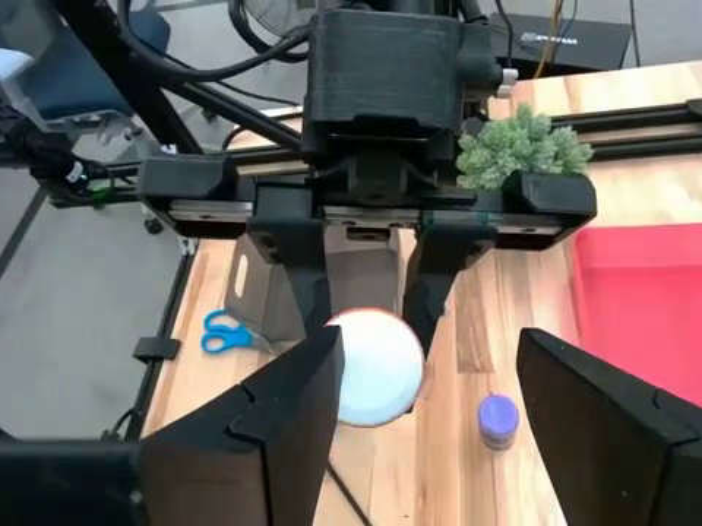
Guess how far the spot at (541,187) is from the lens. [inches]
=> 7.3 in
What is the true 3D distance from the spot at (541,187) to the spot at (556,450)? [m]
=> 0.125 m
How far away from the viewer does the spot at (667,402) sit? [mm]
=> 66 mm
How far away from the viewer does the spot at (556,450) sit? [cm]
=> 8.4 cm
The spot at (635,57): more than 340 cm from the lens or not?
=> no
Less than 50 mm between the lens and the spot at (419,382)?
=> no
